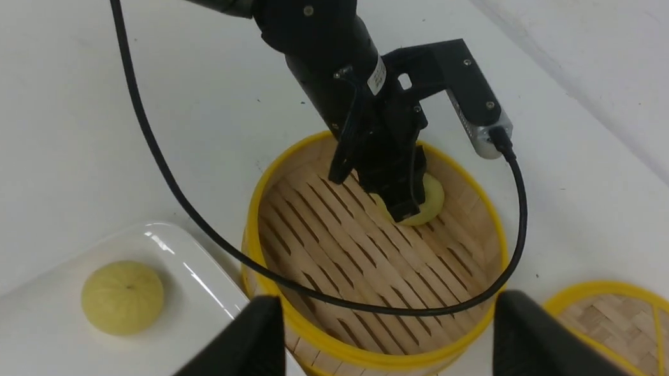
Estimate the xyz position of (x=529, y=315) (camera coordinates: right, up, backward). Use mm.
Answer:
(35, -22, -101)

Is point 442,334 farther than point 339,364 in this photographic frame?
Yes

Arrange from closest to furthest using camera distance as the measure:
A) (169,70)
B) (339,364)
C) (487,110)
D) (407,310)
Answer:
(487,110), (339,364), (407,310), (169,70)

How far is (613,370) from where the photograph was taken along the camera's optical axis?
83 millimetres

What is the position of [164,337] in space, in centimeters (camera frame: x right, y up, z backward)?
(-13.1, -11.5, -45.4)

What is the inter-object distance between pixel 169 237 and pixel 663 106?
1.853 feet

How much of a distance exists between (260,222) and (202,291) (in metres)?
0.07

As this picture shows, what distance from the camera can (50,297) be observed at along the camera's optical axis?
0.46 metres

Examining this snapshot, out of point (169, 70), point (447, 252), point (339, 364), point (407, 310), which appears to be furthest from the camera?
point (169, 70)

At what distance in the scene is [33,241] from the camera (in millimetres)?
486

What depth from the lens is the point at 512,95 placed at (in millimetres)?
715

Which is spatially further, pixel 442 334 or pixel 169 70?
pixel 169 70

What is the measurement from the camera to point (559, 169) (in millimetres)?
653

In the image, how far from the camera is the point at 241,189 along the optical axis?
0.55 m

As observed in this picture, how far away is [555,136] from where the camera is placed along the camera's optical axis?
686 mm

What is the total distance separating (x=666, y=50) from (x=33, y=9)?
695 mm

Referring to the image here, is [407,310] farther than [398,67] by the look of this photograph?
Yes

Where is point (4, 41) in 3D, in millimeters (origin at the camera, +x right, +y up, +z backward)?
(-333, 149, -606)

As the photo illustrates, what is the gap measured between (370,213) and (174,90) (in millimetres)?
247

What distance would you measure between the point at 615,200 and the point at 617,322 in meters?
0.18

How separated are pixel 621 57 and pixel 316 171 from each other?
16.10 inches

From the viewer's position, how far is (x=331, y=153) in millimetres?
554

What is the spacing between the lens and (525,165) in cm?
64.7
